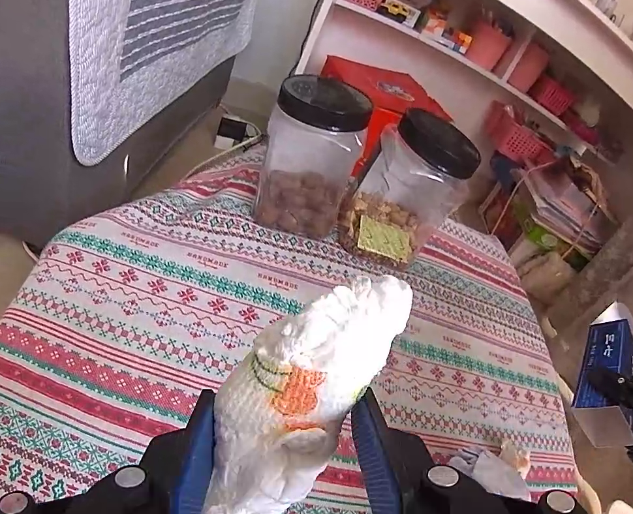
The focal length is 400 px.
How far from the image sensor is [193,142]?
967 millimetres

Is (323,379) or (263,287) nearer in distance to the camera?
(323,379)

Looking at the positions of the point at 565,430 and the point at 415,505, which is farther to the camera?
the point at 565,430

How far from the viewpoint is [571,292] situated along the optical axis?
938mm

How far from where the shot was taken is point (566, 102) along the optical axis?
952 millimetres

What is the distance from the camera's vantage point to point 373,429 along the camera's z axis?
94 millimetres

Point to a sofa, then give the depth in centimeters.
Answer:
(33, 66), 34.1 centimeters

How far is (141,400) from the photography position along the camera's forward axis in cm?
26.0

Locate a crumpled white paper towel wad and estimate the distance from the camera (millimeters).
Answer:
(308,385), 104 millimeters

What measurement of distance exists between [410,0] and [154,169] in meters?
0.768

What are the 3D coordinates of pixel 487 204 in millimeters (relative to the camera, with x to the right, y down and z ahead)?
(588, -191, 1290)

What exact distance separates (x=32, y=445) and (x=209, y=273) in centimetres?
22.1

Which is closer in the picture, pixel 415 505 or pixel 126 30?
pixel 415 505

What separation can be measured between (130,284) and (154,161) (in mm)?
554

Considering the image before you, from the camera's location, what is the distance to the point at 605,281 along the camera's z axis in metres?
0.825

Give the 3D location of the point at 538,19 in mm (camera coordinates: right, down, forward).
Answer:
(454, -492, 619)

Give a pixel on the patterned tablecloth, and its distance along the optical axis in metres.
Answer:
(164, 327), 0.309 metres

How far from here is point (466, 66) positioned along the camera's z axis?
108.4 centimetres

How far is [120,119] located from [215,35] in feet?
1.158

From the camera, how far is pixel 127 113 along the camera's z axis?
532 mm
